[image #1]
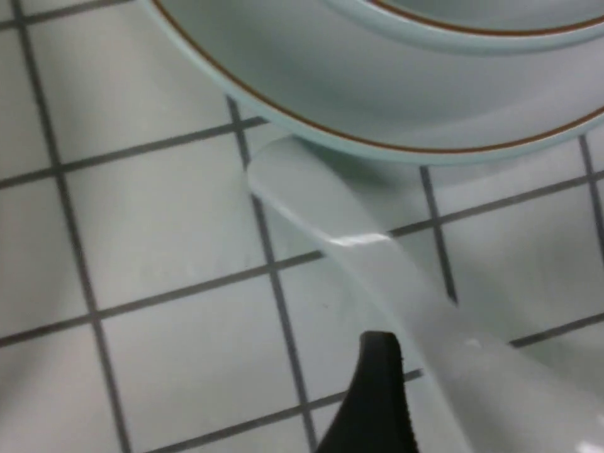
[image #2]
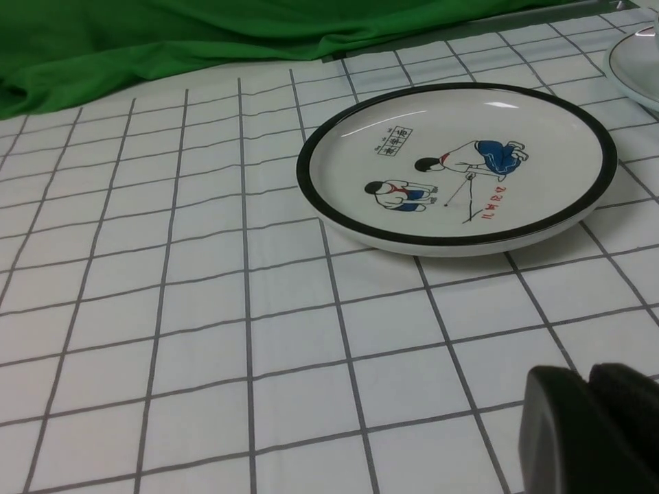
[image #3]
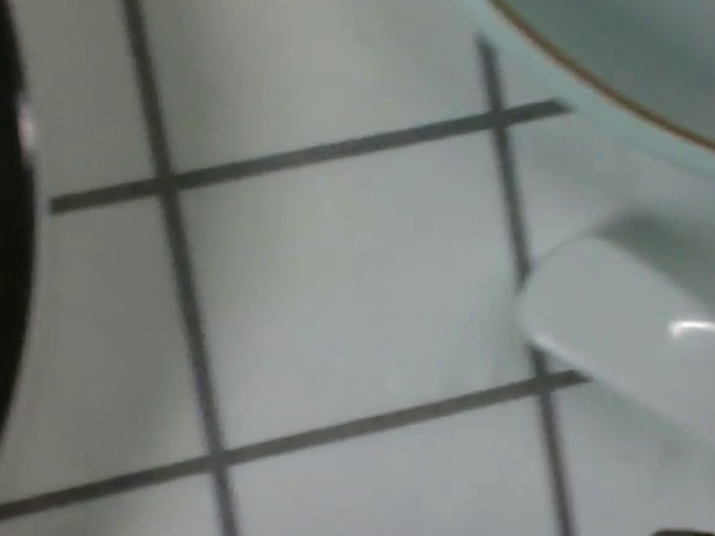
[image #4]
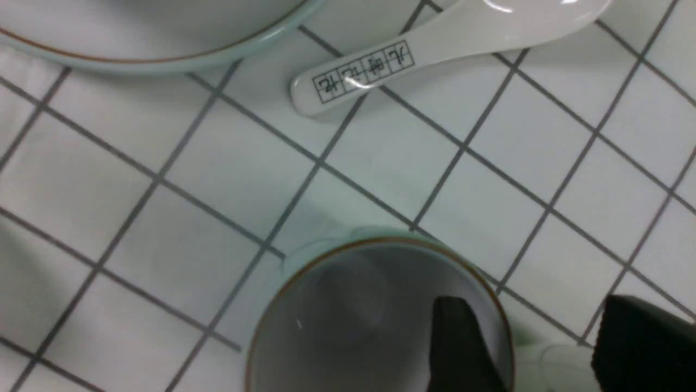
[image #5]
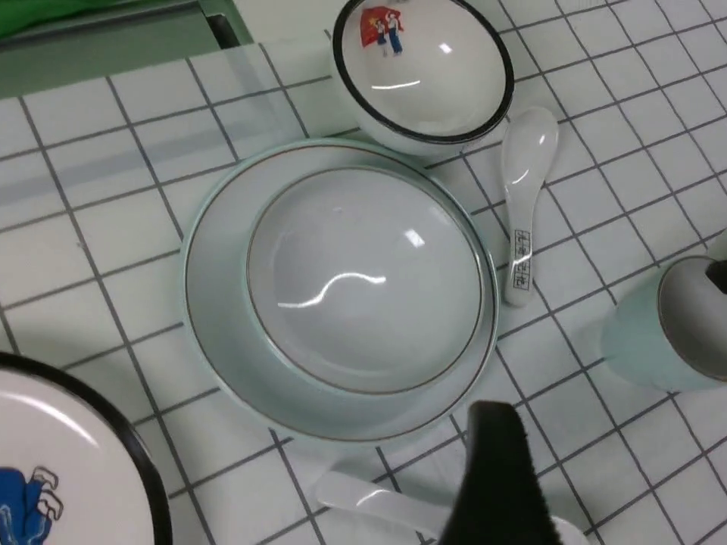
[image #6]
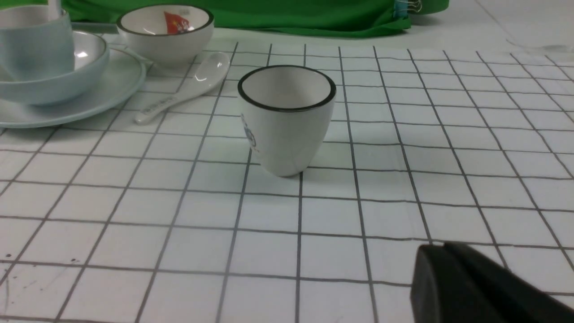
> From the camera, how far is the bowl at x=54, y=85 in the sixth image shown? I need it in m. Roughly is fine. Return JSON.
{"estimate_m": 0.37}
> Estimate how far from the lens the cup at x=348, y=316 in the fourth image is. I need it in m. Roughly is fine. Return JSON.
{"estimate_m": 0.21}
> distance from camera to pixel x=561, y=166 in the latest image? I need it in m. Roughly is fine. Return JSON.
{"estimate_m": 0.37}
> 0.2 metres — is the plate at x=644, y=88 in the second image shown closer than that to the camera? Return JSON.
{"estimate": false}
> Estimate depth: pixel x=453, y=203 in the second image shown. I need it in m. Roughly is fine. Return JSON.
{"estimate_m": 0.37}
